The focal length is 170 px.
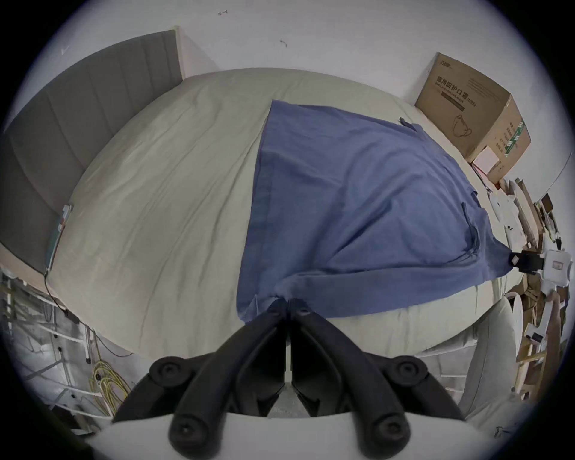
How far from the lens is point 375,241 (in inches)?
7.73

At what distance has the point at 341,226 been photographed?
205 millimetres

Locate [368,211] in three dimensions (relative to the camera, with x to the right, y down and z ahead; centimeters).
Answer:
(11.1, -2.7, 21.8)

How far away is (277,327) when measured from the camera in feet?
0.251

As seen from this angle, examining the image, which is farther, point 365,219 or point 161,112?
point 161,112

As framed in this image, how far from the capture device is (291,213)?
0.205 meters

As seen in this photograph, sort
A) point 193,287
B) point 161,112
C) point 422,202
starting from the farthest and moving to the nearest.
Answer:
1. point 161,112
2. point 422,202
3. point 193,287

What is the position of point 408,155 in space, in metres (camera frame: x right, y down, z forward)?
(0.294, -0.183, 0.319)

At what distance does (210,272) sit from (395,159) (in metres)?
0.391

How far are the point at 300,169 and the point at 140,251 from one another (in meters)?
0.250

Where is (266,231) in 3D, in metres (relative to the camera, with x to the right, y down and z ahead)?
(-0.024, 0.001, 0.191)

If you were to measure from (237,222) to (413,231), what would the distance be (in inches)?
9.92

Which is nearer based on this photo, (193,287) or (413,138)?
(193,287)

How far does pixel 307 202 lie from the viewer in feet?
0.703

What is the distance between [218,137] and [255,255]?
242 mm

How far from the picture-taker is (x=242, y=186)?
219 millimetres

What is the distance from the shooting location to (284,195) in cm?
21.8

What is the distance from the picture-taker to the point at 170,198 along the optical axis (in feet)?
0.654

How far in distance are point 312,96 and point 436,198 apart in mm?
441

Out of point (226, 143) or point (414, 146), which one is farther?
point (414, 146)

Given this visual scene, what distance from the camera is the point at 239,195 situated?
21.2cm

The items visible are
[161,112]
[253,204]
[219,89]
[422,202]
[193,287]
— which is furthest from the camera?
[219,89]

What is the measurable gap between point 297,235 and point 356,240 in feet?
0.236
